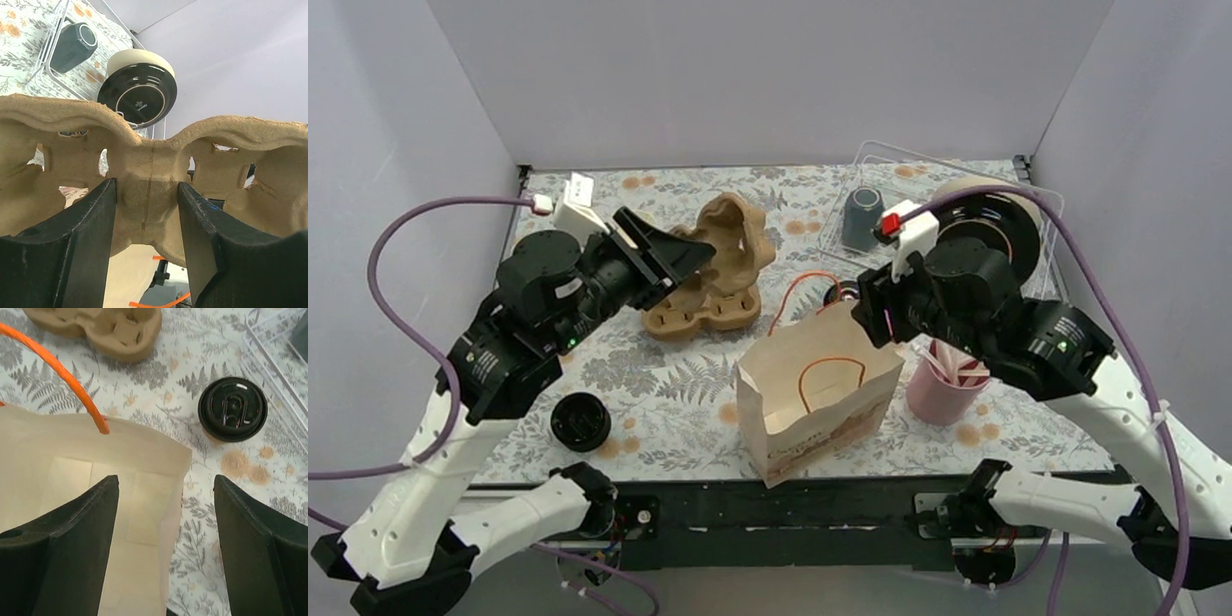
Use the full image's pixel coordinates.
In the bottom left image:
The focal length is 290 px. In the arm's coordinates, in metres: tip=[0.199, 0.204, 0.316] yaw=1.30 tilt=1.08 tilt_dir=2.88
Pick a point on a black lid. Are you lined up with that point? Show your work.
Black lid: pixel (232, 408)
Spot straight below the gripper: (173, 496)
Offset right in the image ~ 0.077 m
Offset up in the image ~ 0.107 m
Image right, in the arm's axes = (cos(yaw), sin(yaw)) = (cos(1.30), sin(1.30)) = (0.267, 0.964)
Image up, in the arm's axes = (-sin(yaw), cos(yaw)) = (-0.964, 0.267)
Move = offset right * image right + offset up * image up = 0.077 * (0.267, 0.964) + 0.107 * (-0.964, 0.267) = (-0.083, 0.103) m
Target = tip + move = (0.199, 0.204) + (-0.083, 0.103) = (0.116, 0.307) m
Length of the move = sqrt((-0.083)**2 + 0.103**2) = 0.132 m
Lined up (within 0.02 m)? 0.132 >= 0.02, so no
